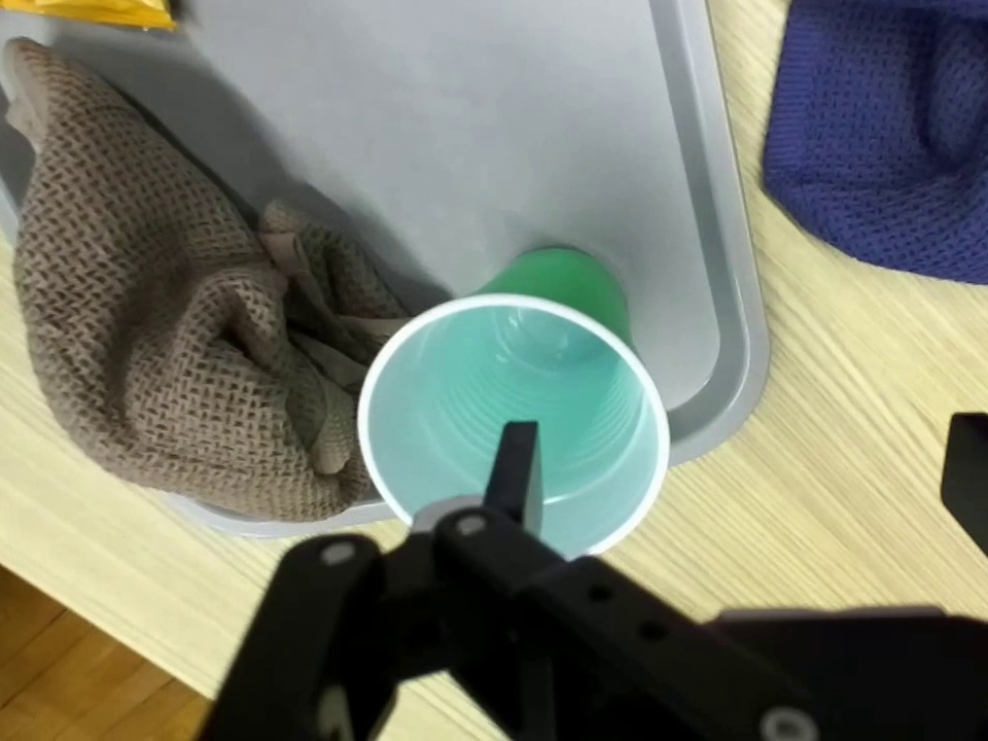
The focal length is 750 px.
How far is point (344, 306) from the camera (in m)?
0.33
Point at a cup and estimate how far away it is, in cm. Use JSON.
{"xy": [519, 353], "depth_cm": 32.8}
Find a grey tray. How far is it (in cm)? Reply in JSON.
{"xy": [487, 130], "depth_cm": 30.3}
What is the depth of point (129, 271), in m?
0.26
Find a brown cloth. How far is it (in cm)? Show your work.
Position in the image: (212, 325)
Opposite edges: (76, 444), (232, 205)
Apparent span = √((232 - 76)² + (444 - 205)²) = 285 px
Actual span ≈ 10.3 cm
Distance from the camera = focal length · actual span / apparent span = 750 · 10.3 / 285 = 27.1 cm
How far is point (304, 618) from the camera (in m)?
0.09
